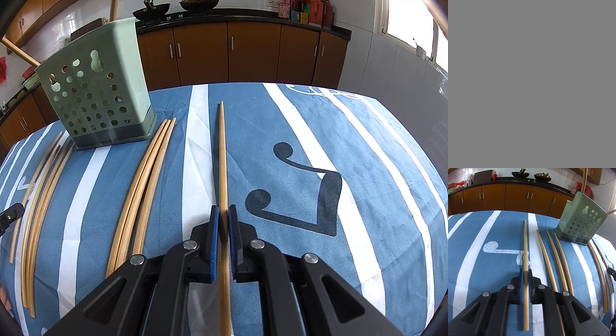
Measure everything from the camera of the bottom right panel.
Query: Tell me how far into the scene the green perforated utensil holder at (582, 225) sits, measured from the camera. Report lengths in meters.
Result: About 0.175 m.
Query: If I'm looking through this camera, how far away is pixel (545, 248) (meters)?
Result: I'd say 0.180 m.
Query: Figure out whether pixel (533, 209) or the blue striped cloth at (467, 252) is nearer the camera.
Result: Going with the blue striped cloth at (467, 252).
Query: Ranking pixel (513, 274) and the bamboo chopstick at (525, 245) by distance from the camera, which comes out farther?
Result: The bamboo chopstick at (525, 245) lies farther out.
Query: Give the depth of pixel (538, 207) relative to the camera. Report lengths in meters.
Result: Estimated at 1.170 m.
